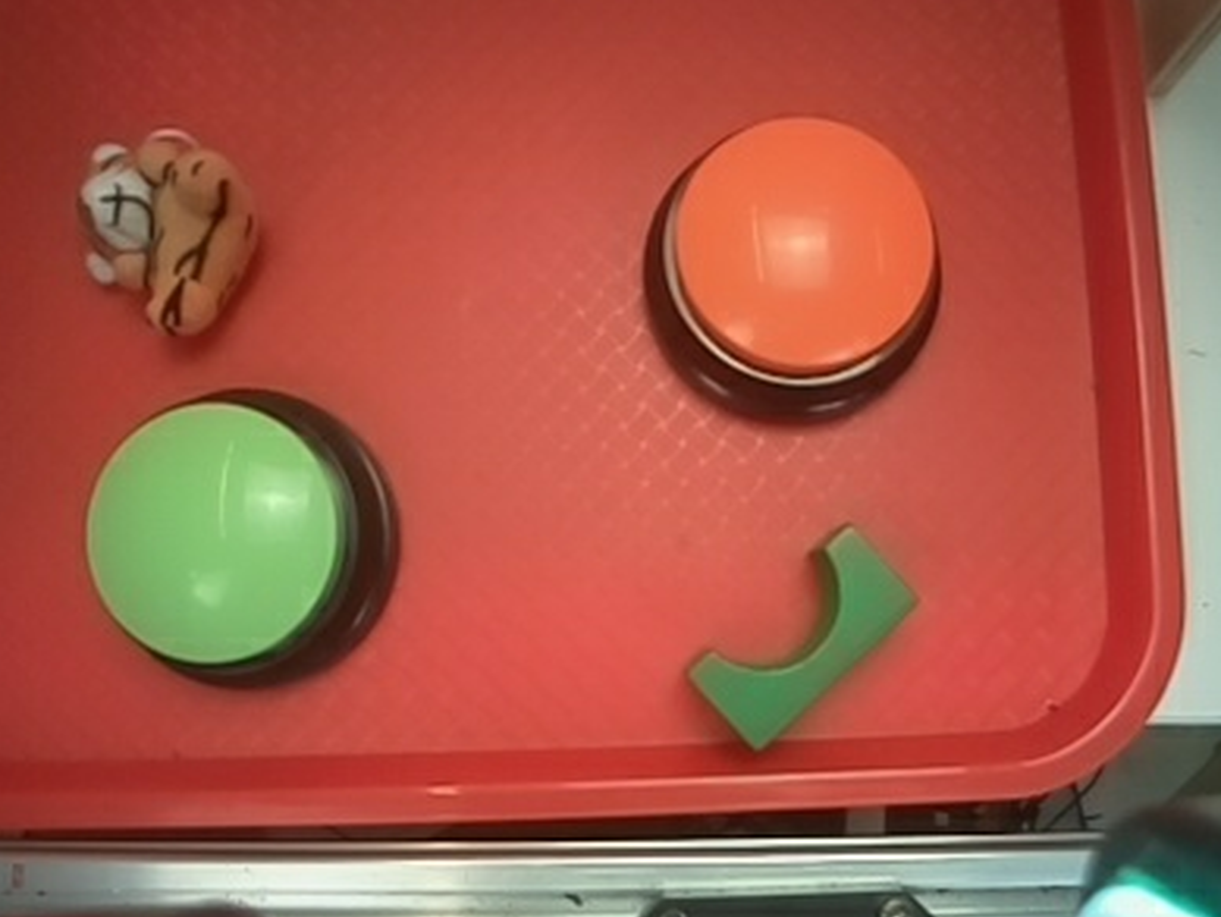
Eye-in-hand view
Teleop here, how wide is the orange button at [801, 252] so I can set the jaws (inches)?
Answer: 2.9 in
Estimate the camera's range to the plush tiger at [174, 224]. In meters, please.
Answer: 0.281 m
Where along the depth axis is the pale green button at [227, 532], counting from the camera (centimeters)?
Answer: 27.2 cm
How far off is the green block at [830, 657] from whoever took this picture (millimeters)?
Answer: 293 mm
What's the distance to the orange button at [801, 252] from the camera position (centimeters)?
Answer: 28.2 cm
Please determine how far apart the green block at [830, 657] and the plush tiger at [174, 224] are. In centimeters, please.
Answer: 22.0 cm
